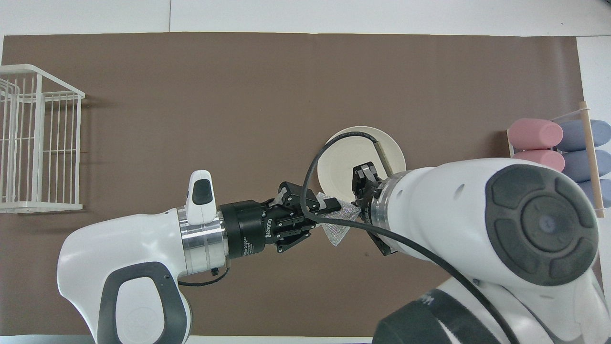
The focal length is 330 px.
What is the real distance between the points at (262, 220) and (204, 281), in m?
0.49
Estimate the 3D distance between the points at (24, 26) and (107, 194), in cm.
54.2
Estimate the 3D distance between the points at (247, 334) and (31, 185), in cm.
58.6
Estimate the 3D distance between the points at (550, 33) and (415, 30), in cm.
37.2
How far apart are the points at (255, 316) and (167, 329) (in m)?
0.52
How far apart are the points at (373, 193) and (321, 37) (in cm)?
68.4
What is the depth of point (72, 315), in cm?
81.3
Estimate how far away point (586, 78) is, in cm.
88.3
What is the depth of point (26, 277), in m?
0.82
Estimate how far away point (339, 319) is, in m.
0.81
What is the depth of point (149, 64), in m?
0.89
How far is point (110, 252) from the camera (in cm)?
35.8
